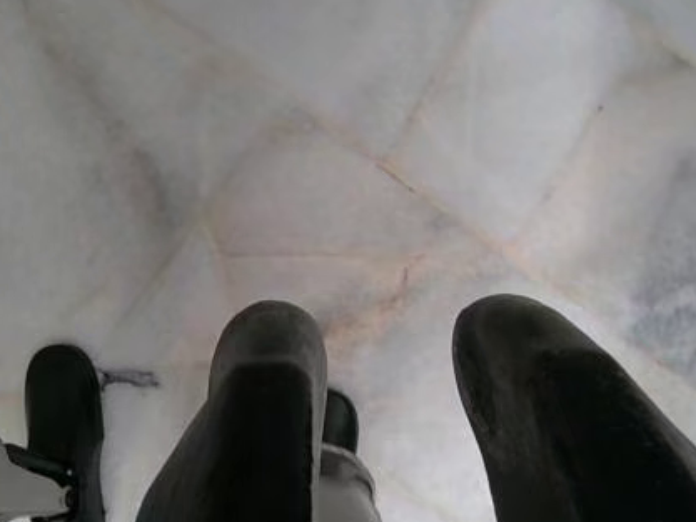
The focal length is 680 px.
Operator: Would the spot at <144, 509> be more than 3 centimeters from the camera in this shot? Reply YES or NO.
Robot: YES
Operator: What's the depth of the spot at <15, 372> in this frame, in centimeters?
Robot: Close to 63 centimeters.
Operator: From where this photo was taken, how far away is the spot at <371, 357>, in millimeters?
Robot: It's about 650 millimeters away.
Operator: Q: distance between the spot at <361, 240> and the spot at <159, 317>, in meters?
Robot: They're about 0.21 meters apart.
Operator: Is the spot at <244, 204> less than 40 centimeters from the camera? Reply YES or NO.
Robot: NO
